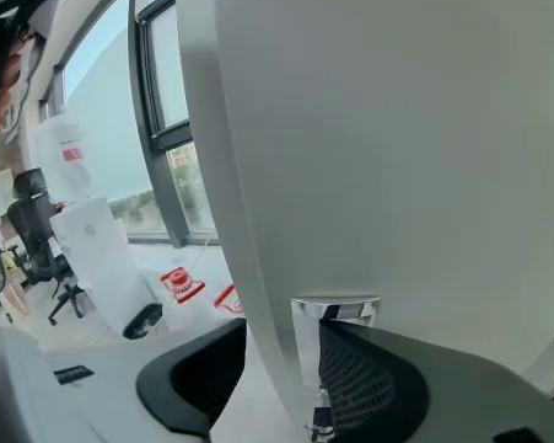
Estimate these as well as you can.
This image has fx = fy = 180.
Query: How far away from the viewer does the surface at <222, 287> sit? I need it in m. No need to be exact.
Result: about 0.59 m
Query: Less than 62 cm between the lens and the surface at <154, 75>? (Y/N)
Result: N
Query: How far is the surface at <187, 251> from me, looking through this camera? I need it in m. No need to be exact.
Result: about 1.08 m
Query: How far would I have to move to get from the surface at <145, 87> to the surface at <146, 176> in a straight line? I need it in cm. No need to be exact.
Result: about 56 cm
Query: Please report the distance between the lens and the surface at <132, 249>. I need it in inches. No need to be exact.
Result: about 51 in
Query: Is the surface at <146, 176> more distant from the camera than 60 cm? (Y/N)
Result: Y
